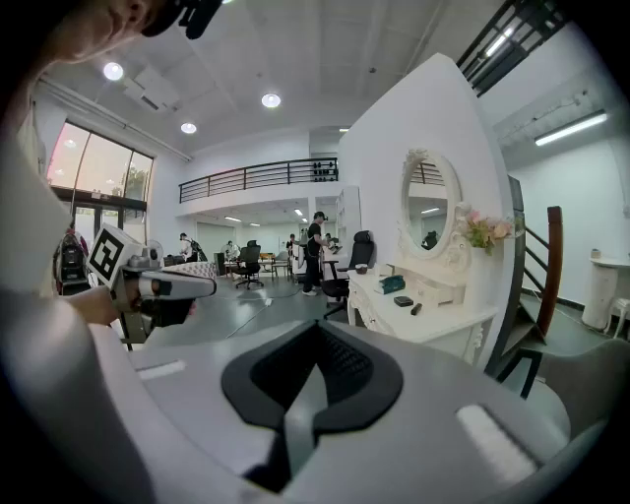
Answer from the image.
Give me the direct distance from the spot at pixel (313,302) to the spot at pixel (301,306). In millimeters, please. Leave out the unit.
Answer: 231
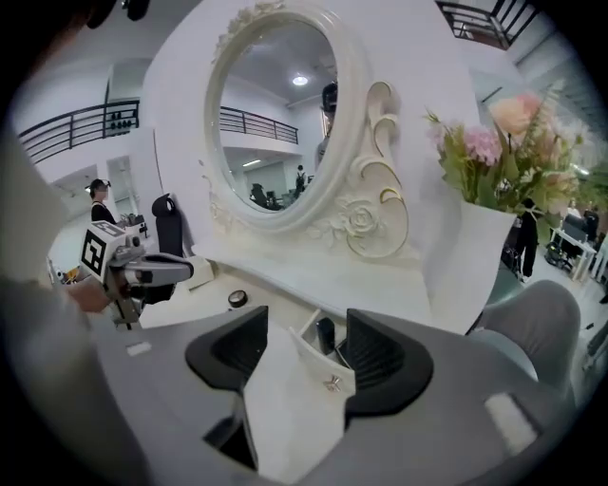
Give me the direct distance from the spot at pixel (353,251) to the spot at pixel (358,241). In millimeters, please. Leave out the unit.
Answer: 24
